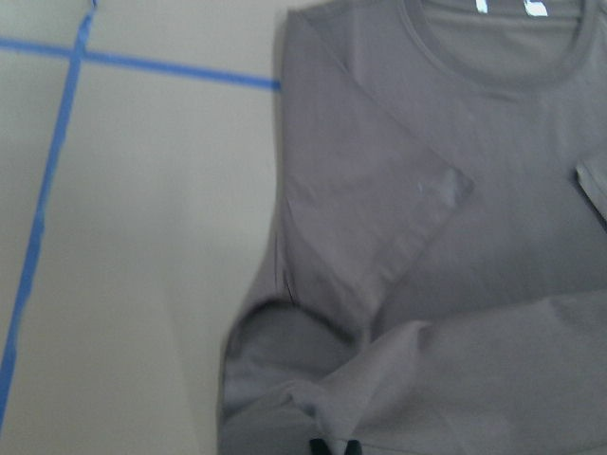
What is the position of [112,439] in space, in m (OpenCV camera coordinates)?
(-0.138, 0.151, 0.318)

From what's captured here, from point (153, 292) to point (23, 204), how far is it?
0.403 feet

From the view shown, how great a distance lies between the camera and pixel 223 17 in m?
0.387

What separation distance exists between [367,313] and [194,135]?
0.203 m

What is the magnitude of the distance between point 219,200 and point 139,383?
0.496ft

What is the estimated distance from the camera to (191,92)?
1.221ft

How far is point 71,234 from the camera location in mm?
342

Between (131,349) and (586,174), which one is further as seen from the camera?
(586,174)

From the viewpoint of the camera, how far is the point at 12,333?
0.325 metres

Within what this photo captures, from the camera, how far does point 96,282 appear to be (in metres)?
0.337

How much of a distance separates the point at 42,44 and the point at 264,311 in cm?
28.9

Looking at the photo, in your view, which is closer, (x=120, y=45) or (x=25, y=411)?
(x=25, y=411)

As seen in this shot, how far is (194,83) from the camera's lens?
374 mm

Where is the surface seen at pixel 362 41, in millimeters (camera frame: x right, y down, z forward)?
(53, -169, 395)

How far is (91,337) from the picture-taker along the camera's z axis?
330mm

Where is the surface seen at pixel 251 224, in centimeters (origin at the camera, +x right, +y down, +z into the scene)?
(-4.2, -0.5, 35.7)

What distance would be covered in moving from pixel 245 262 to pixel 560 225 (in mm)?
271

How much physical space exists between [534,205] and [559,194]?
2.6 cm

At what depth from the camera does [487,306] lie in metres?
0.362

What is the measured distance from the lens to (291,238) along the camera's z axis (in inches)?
14.10
